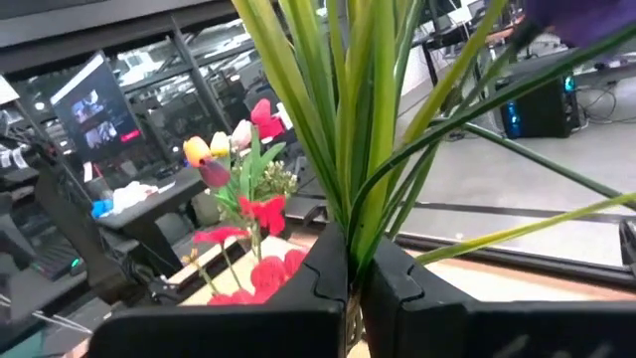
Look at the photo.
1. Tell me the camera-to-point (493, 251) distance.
0.47 m
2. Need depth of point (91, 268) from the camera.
0.60 m
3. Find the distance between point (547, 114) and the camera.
2.42 m
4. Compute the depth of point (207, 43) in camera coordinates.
3.81 m
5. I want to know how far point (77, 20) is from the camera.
2.92 m
